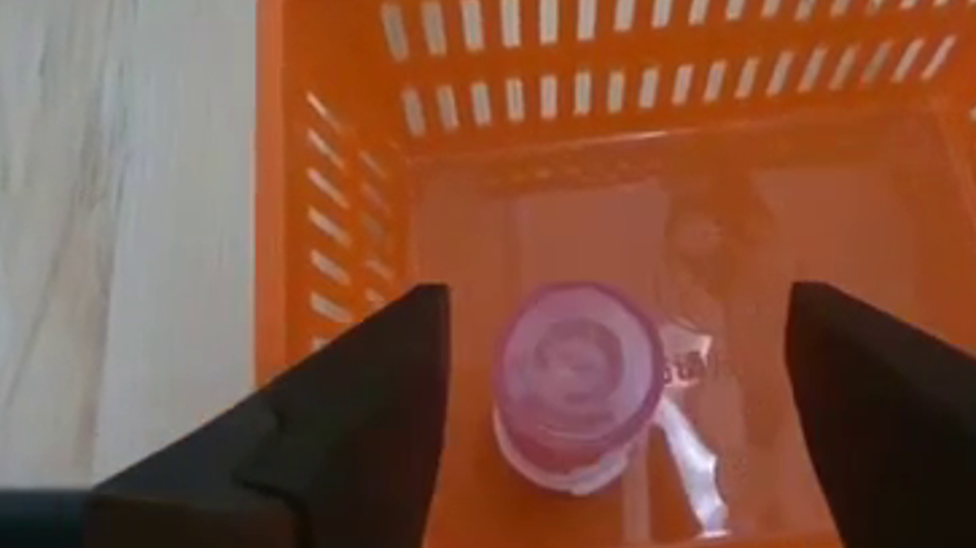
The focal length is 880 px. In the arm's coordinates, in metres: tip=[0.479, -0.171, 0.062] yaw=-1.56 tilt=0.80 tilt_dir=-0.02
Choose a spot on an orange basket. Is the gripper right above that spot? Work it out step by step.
Orange basket: at (891, 98)
Going straight down, the gripper lands at: (616, 326)
Gap right in the image ≈ 0.070 m
Gap up in the image ≈ 0.066 m
Image right, in the arm's axes = (cos(yaw), sin(yaw)) = (cos(-1.56), sin(-1.56)) = (0.011, -1.000)
Image up, in the arm's axes = (-sin(yaw), cos(yaw)) = (1.000, 0.011)
Move = gap right × image right + gap up × image up = 0.070 × (0.011, -1.000) + 0.066 × (1.000, 0.011) = (0.067, -0.069) m
Goal = tip + move = (0.479, -0.171) + (0.067, -0.069) = (0.546, -0.240) m
Distance to move = √(0.067² + (-0.069)²) = 0.096 m
Lined up (within 0.02 m)? 0.096 ≥ 0.02, so no
